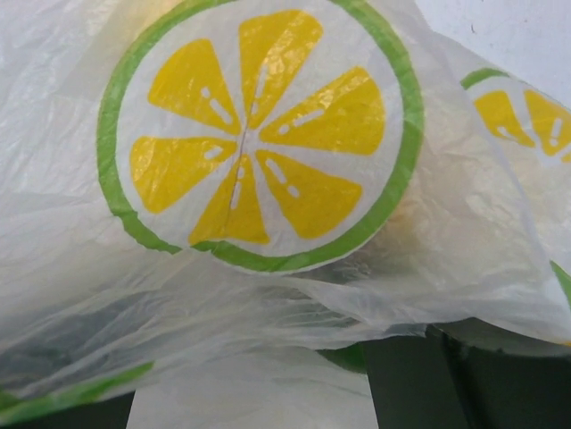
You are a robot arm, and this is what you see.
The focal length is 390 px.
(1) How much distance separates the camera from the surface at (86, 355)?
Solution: about 8.9 centimetres
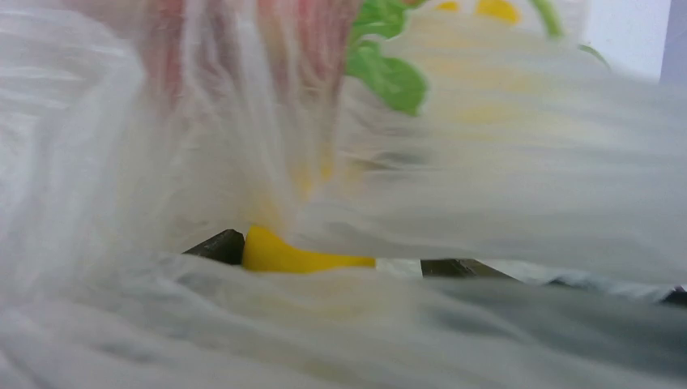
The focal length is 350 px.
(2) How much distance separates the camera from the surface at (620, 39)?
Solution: about 41.3 centimetres
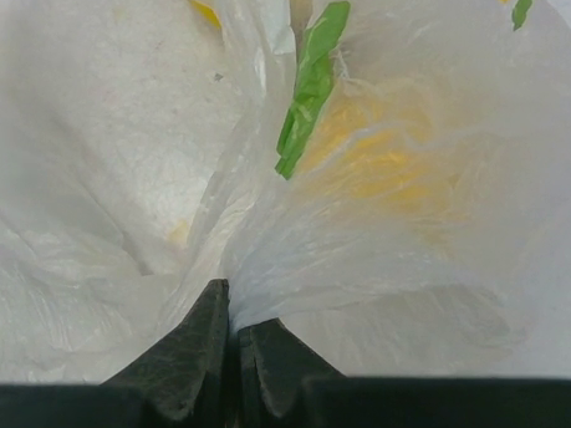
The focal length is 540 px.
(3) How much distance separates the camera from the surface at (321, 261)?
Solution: about 13.6 centimetres
